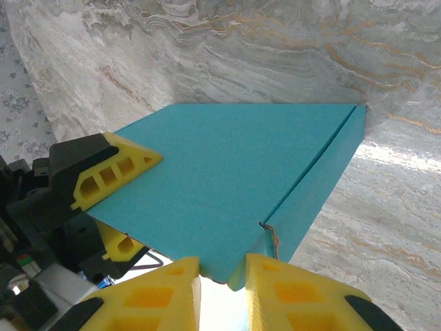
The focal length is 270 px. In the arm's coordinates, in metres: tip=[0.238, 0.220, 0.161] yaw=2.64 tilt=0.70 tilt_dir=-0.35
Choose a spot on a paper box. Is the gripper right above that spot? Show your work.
Paper box: at (227, 172)
Going straight down, the gripper lands at: (224, 268)
Error right in the picture: about -0.035 m
Error up in the picture: about 0.002 m
Picture right, in the arm's axes = (cos(yaw), sin(yaw)) = (cos(2.64), sin(2.64)) = (-0.877, 0.481)
Picture up, in the arm's axes = (-sin(yaw), cos(yaw)) = (-0.481, -0.877)
Move = error right * picture right + error up * picture up = -0.035 * (-0.877, 0.481) + 0.002 * (-0.481, -0.877) = (0.030, -0.019) m
New position = tip + move = (0.238, 0.220) + (0.030, -0.019) = (0.268, 0.201) m
Distance to move = sqrt(0.030^2 + (-0.019)^2) = 0.036 m
Lined up (within 0.02 m)? 0.036 >= 0.02, so no
